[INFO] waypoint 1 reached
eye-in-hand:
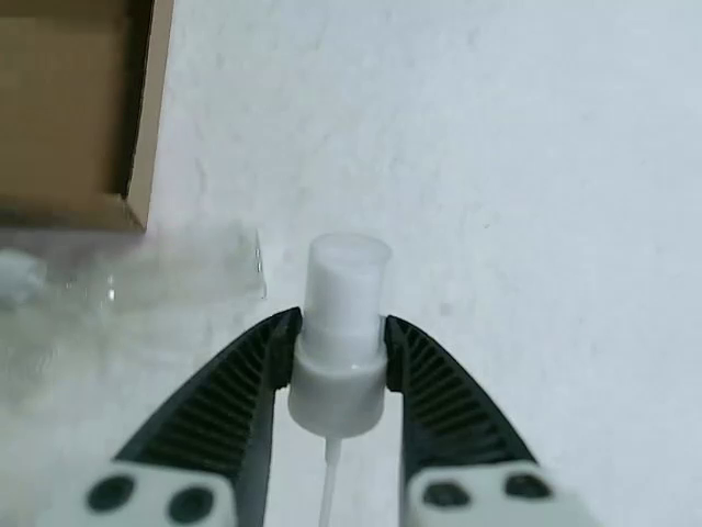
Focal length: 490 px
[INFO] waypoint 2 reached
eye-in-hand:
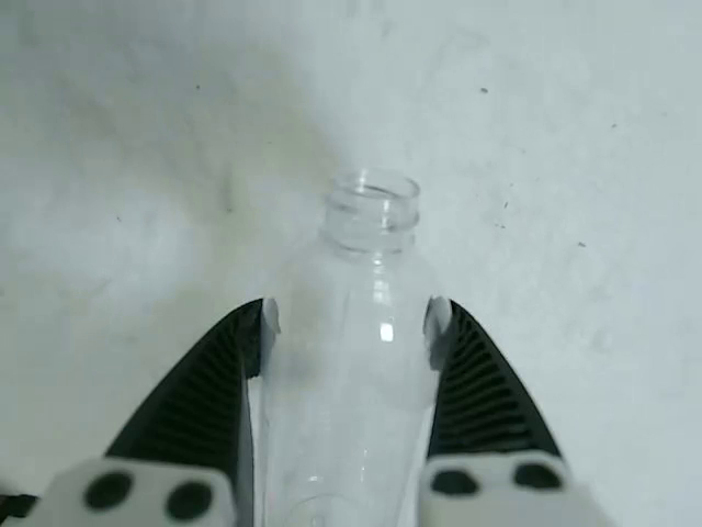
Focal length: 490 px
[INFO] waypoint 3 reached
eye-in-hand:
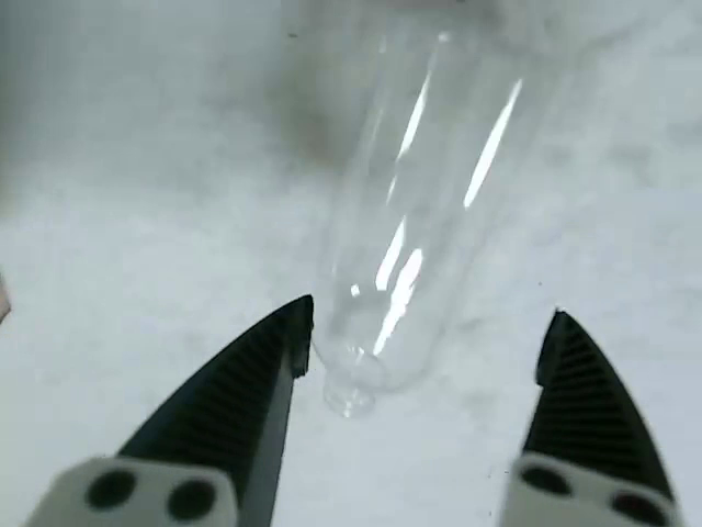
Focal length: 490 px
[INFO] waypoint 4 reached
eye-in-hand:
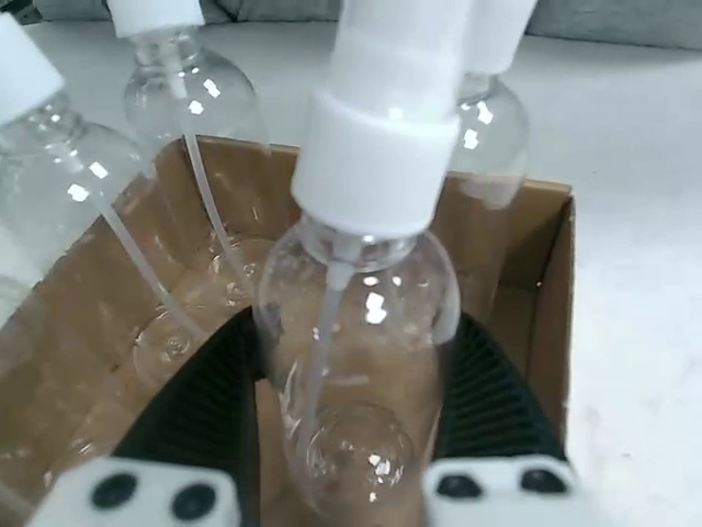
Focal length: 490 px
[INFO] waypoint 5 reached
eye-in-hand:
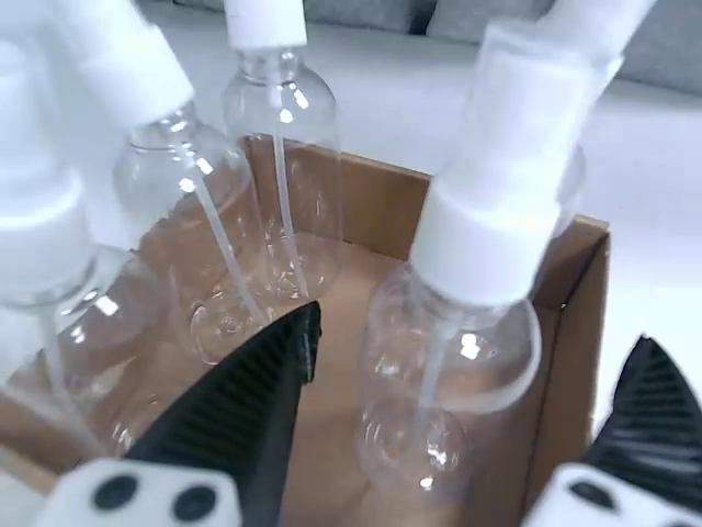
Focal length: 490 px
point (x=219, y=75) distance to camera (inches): 14
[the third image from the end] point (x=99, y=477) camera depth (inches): 3
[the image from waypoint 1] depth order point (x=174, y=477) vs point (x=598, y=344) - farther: point (x=598, y=344)
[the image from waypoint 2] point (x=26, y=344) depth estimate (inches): 7
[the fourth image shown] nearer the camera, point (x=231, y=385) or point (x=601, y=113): point (x=231, y=385)
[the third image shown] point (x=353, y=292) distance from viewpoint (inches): 7
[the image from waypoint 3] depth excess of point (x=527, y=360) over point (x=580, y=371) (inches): 4
